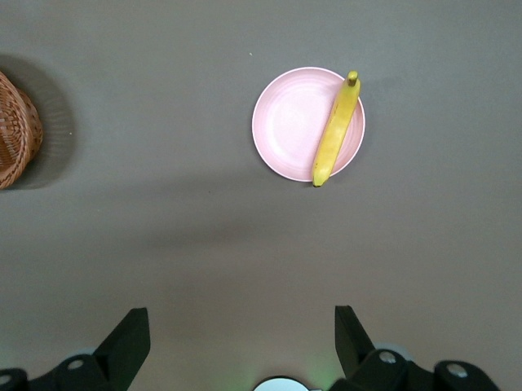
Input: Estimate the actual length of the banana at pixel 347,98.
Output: 19.6 centimeters
